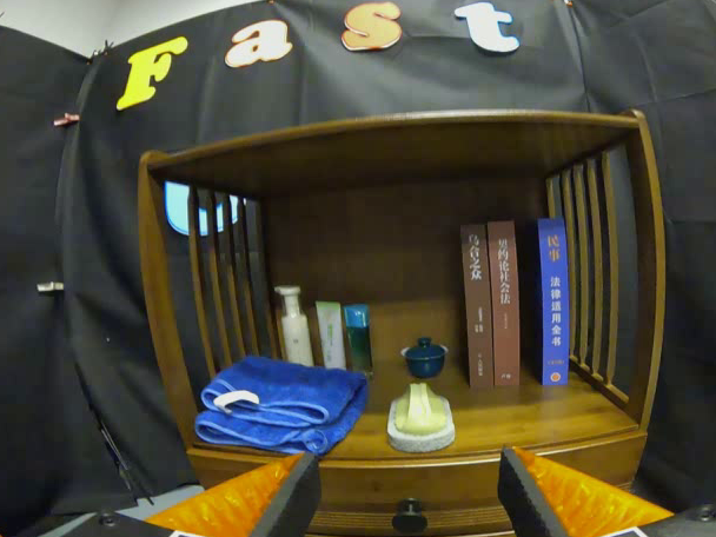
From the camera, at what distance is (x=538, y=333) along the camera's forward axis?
0.492m

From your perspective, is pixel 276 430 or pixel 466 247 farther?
pixel 466 247

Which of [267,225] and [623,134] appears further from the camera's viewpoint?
[267,225]

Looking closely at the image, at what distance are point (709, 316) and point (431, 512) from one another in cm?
80.5

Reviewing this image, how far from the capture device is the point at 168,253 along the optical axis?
106.4cm

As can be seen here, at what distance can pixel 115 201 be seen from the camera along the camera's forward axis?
1075 mm

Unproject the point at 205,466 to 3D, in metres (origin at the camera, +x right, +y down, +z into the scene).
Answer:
(-0.189, 0.257, 0.370)

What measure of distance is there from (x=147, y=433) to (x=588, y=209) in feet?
4.811

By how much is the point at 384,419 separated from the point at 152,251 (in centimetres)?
35.9

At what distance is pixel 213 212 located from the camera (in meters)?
0.529

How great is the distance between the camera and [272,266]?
0.718 m

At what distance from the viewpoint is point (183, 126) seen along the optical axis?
1077mm

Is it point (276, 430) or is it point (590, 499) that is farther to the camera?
point (276, 430)

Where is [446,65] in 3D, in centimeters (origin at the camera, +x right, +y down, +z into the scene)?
(24.8, -73.6, 102.6)

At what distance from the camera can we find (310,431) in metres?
0.376

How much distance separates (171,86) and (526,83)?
1175 millimetres

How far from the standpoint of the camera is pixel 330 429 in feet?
1.275

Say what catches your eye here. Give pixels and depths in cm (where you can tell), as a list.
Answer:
- knob (410, 515): 30.5 cm
- countertop (519, 416): 39.9 cm
- soap dish (421, 421): 36.1 cm
- folded towel (283, 404): 40.3 cm
- wooden cabinet (403, 364)
